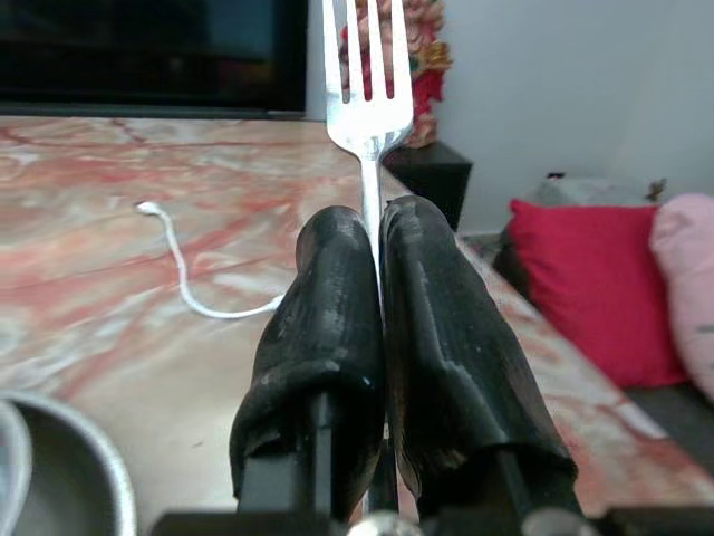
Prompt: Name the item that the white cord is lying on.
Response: A marble-patterned tabletop

Prompt: distance from camera to the spot at [180, 500]?
Response: 21.3 cm

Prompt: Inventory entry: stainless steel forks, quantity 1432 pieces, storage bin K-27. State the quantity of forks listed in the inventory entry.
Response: 1432 pieces

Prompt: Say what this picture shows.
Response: A gripper with two black fingers holds a silver fork upright over a marble-patterned table.

Prompt: Camera-wise, the red cushion seen at [580, 280] or the silver fork seen at [370, 121], which is closer?
Response: the silver fork

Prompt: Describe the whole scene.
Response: Two black gripper fingers hold a metal fork above a table with a red, white and beige marbled surface, where a white cord and part of a round metal container can be seen. Behind it are a dark screen and a colourful figurine on a black stand. Red and pink cushions sit to the right near a pale wall.

